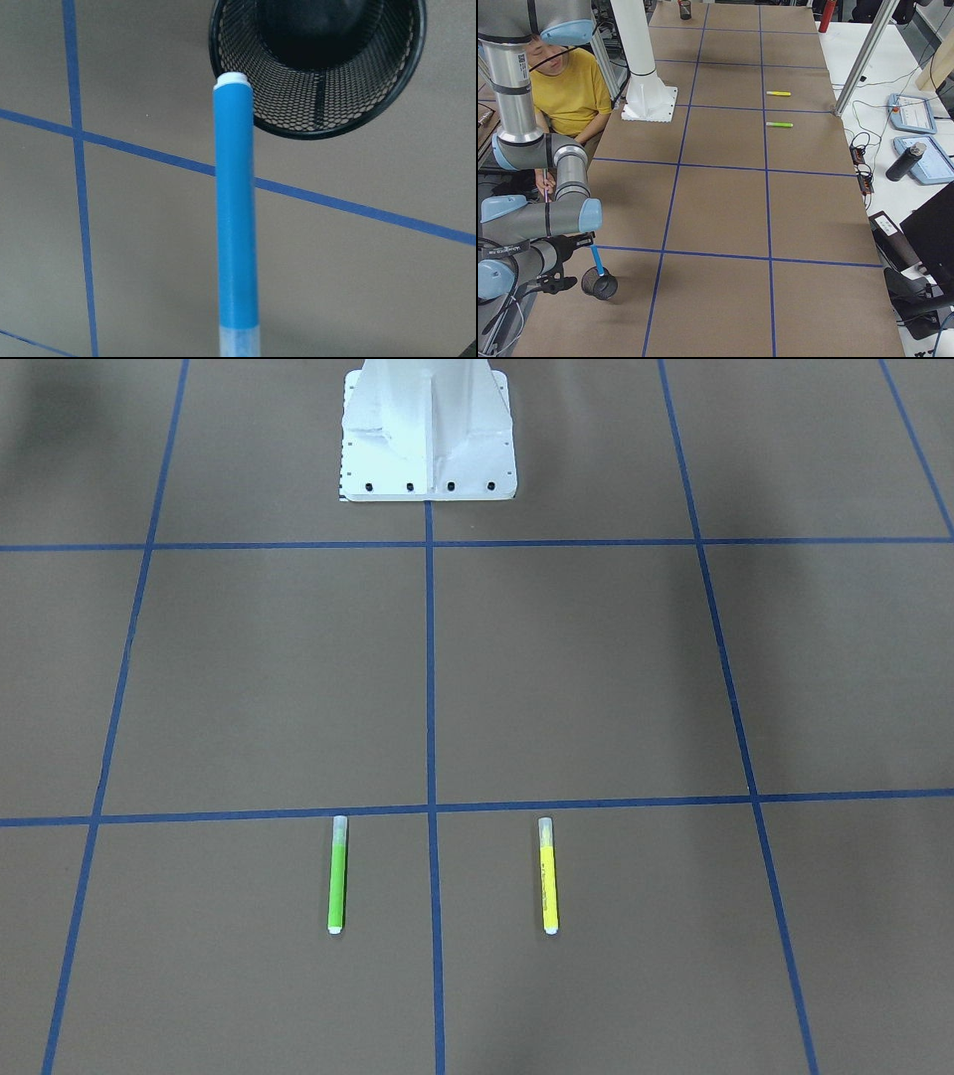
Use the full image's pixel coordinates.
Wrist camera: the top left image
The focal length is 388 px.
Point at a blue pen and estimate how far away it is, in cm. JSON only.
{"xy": [236, 236], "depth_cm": 13.7}
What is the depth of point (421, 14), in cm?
15.5
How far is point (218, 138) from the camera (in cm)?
14.0
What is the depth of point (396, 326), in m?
0.384
